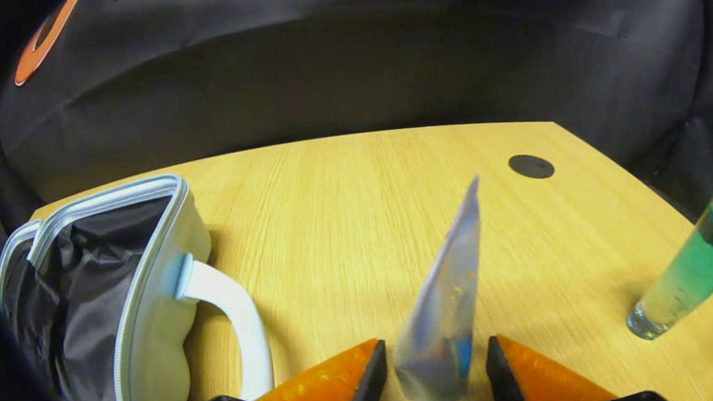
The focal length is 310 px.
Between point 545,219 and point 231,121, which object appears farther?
point 231,121

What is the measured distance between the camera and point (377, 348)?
0.13 meters

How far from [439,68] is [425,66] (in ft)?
0.06

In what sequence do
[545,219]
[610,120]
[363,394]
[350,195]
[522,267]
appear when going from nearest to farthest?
[363,394] < [522,267] < [545,219] < [350,195] < [610,120]

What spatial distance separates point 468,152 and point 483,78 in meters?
0.12

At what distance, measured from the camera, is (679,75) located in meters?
0.24

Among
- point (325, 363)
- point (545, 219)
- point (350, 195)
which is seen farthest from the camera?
point (350, 195)

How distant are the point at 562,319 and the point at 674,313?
0.239 ft

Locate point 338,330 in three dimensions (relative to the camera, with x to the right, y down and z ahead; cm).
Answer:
(-1.5, 8.4, 16.1)

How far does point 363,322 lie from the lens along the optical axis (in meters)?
0.16

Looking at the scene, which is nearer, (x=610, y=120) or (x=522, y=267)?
(x=522, y=267)

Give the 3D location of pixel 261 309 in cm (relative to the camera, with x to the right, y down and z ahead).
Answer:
(-6.8, 7.9, 18.2)

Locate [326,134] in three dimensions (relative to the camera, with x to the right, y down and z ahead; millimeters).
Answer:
(-42, -97, 383)

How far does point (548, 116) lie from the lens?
36.3 centimetres

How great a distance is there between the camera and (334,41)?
29.8 cm

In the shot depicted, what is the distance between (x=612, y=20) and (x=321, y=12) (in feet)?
1.29

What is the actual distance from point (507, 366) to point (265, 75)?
1.217 feet

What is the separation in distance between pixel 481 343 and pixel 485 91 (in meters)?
0.34

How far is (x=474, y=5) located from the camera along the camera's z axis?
267mm

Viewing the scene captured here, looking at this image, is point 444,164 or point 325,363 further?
point 444,164

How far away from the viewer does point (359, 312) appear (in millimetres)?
169

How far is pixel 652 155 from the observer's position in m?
0.36

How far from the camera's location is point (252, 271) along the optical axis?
21.0cm
